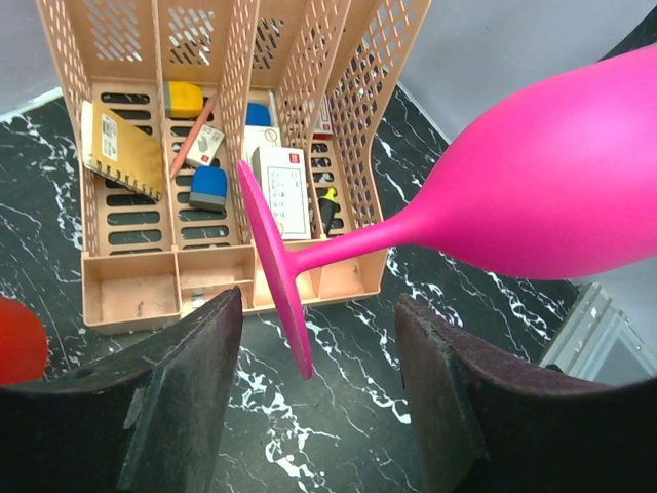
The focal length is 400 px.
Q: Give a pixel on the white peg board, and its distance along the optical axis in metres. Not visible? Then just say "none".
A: none
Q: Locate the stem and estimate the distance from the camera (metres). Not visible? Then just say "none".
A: (359,241), 0.138 metres
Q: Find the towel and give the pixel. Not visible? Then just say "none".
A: none
